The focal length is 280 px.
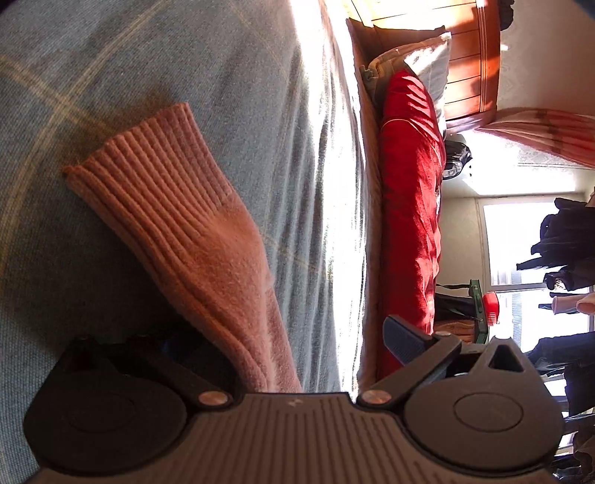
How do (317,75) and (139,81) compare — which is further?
(317,75)

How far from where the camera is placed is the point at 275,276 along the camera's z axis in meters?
0.20

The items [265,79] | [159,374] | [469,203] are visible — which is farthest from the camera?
[469,203]

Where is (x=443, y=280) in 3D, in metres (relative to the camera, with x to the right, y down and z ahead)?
(1.163, 0.224, 1.941)

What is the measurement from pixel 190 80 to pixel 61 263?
11.3 cm

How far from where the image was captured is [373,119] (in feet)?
2.23

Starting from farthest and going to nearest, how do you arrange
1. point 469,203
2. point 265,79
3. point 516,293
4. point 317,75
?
point 469,203 → point 516,293 → point 317,75 → point 265,79

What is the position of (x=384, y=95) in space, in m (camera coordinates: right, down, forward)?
(0.261, -0.456, 0.689)

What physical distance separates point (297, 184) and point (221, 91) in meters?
0.11

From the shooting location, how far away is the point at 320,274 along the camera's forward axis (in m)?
0.28

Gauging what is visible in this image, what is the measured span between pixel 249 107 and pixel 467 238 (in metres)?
2.31

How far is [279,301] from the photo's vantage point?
0.670ft

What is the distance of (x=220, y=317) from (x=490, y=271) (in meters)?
2.35

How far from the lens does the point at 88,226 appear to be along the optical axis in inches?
3.28

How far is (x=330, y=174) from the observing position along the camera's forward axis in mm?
315

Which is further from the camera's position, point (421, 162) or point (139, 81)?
point (421, 162)

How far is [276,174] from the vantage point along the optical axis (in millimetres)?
204

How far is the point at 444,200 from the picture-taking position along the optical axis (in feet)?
7.01

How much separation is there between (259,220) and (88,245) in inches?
4.52

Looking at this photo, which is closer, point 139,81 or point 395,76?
point 139,81

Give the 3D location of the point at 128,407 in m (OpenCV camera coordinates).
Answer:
(-0.039, 0.037, 0.049)

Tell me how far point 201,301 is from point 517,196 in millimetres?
2683

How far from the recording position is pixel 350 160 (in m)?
0.40
